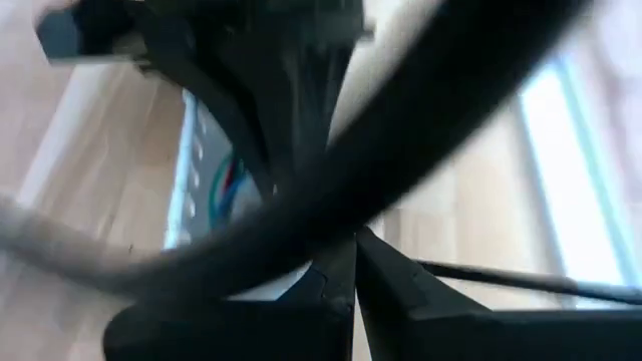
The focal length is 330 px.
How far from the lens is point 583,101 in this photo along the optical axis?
0.237 metres

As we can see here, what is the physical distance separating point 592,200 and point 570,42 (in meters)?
0.133

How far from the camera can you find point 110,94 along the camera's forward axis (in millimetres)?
173

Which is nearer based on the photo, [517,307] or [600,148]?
[517,307]

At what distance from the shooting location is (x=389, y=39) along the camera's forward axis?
0.726 feet

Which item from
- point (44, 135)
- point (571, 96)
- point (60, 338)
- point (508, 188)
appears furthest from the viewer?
point (571, 96)

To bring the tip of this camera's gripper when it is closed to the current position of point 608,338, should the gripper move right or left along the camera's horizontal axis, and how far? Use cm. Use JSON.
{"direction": "right", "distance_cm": 2.1}

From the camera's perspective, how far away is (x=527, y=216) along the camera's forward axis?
19.5cm

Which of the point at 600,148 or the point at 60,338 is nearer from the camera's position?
the point at 60,338

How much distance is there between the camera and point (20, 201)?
148mm

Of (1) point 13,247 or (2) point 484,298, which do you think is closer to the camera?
(1) point 13,247

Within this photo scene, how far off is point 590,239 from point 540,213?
35 millimetres

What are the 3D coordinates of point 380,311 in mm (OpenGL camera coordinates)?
(13, -30, -75)

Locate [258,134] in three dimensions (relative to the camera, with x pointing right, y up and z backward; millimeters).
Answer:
(-23, 17, -116)

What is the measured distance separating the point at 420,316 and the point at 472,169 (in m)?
0.165

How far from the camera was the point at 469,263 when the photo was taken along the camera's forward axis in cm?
17.8

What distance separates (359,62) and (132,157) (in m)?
0.144

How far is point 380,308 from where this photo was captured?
0.075m

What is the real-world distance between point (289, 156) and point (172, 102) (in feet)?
0.334

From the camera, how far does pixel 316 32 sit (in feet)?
0.335

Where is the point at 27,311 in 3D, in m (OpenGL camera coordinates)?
(-0.123, -0.054, -0.135)

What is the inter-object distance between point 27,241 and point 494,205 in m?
0.239

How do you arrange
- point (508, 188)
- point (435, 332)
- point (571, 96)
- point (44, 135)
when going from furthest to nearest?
point (571, 96), point (508, 188), point (44, 135), point (435, 332)

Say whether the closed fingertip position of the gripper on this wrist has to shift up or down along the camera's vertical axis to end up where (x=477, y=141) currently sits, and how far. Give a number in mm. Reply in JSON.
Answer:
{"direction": "up", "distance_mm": 44}

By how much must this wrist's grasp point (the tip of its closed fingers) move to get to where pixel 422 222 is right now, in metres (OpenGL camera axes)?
(0.045, -0.003, -0.072)

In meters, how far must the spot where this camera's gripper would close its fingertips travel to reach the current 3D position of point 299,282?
0.044

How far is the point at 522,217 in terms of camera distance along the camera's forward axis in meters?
0.194
